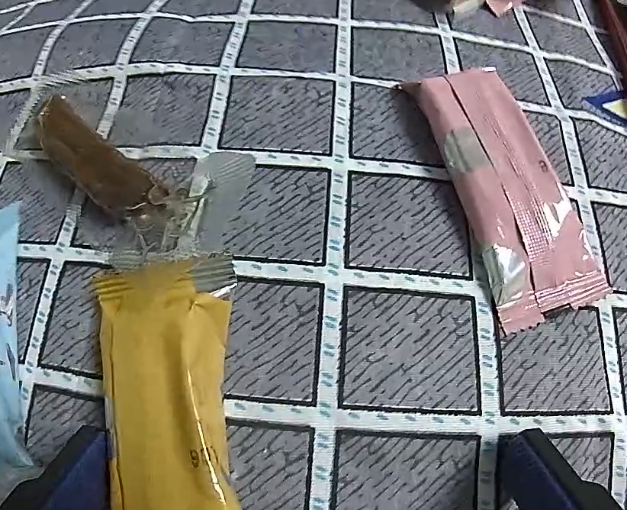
The depth of the spot at column 303, row 117 is 0.154 m.
The estimated depth of the pink sachet near column 512, row 203 from the camera is 0.129 m.
The distance separating the pink sachet near column 512, row 203 and the yellow packet near column 176, row 463 is roughly 0.115 m.
In this image, the depth of the yellow packet near column 176, row 463 is roughly 0.098 m.
